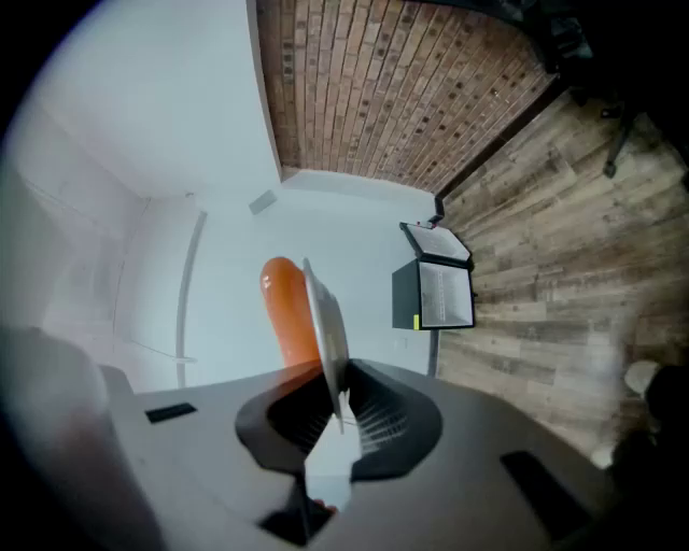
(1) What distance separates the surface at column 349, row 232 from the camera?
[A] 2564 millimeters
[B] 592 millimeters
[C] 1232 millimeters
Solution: [C]
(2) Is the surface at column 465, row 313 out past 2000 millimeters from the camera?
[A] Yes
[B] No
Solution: [B]
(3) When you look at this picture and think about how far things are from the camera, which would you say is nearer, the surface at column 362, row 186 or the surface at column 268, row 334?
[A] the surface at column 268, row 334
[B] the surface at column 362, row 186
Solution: [A]
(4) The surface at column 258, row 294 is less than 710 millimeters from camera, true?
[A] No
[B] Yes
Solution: [A]
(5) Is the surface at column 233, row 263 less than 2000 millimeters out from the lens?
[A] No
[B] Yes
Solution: [B]
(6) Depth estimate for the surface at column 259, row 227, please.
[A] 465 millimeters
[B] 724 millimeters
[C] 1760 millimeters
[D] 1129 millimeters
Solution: [D]
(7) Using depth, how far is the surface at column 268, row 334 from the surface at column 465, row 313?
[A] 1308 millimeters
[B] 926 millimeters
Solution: [A]
